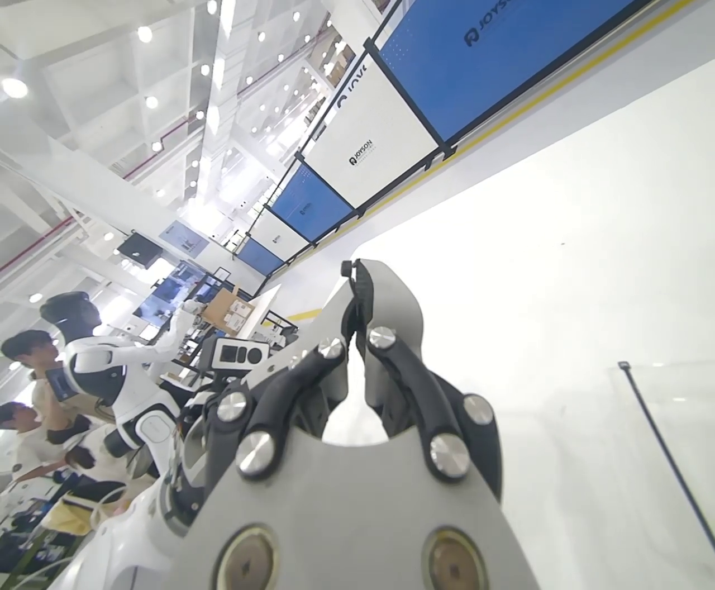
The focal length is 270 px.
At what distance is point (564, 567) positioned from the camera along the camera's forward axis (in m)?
0.149

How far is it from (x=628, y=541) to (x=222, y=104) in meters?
7.918

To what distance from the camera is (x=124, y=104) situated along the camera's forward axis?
492.5 cm

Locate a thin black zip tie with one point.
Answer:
[656, 428]

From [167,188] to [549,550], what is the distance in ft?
26.902

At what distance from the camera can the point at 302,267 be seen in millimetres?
3479

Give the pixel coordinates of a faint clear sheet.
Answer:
[675,385]

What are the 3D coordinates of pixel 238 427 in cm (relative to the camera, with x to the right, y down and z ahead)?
(-3.2, 3.7, 6.4)

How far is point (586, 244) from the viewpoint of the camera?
0.856 feet

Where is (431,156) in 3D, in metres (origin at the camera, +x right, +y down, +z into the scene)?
(0.652, -1.184, 2.360)

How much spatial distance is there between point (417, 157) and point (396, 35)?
884 millimetres

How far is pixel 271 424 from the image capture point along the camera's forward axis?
6.2cm

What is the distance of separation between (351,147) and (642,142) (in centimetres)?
260.3

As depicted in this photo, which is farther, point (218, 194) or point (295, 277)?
point (218, 194)

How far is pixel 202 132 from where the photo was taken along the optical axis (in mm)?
6240

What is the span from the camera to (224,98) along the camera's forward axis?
5.789m

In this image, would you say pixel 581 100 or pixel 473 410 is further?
pixel 581 100

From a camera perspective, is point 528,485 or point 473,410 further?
point 528,485

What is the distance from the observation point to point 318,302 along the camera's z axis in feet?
7.772
